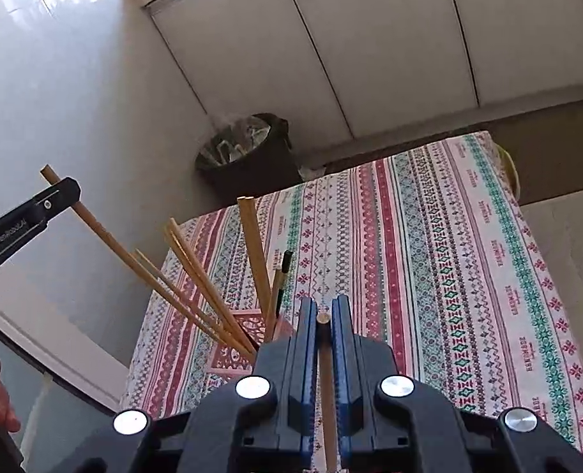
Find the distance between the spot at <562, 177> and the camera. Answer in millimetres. 825 mm
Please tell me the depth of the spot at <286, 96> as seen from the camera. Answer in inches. 43.4 in
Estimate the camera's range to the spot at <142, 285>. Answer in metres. 0.799 m
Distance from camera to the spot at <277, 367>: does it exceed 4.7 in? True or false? False
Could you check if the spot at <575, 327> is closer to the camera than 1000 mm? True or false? True
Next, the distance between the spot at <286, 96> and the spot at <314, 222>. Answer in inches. 24.4 in
